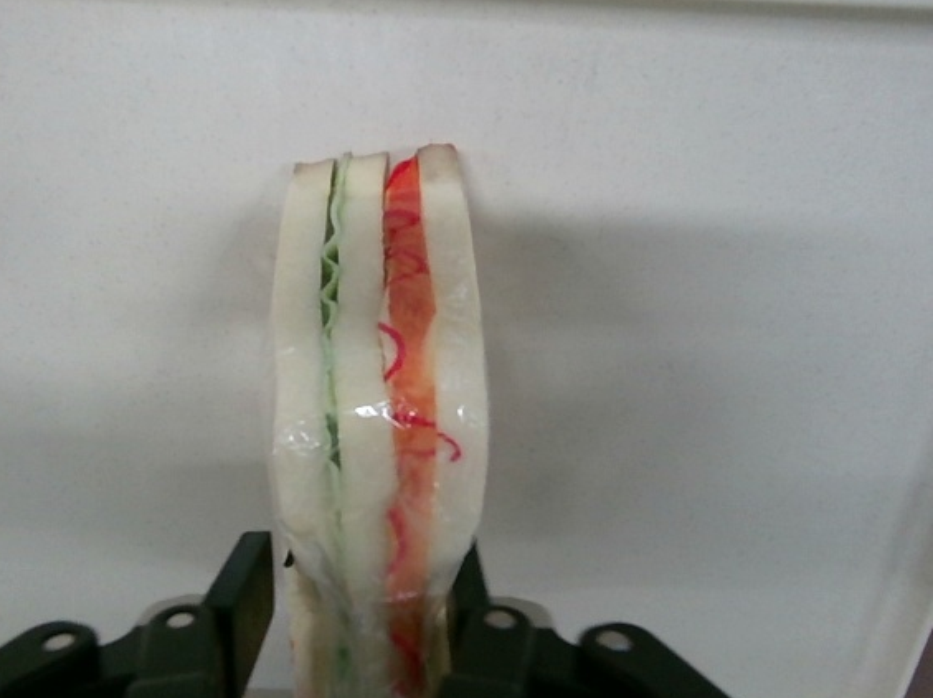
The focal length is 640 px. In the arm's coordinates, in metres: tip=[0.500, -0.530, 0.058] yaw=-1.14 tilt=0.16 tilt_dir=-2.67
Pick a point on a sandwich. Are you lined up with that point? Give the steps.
Sandwich: at (380, 448)
Where the gripper would land: (361, 563)
Gap right in the picture ≈ 0.007 m
Gap up in the picture ≈ 0.041 m
Picture right, in the arm's axes = (cos(yaw), sin(yaw)) = (cos(-1.14), sin(-1.14)) = (0.418, -0.909)
Picture up, in the arm's axes = (-sin(yaw), cos(yaw)) = (0.909, 0.418)
Move = gap right × picture right + gap up × picture up = 0.007 × (0.418, -0.909) + 0.041 × (0.909, 0.418) = (0.040, 0.011) m
New position = tip + move = (0.500, -0.530) + (0.040, 0.011) = (0.540, -0.519) m
Distance to move = √(0.040² + 0.011²) = 0.041 m
Lined up (within 0.02 m)? 0.041 ≥ 0.02, so no
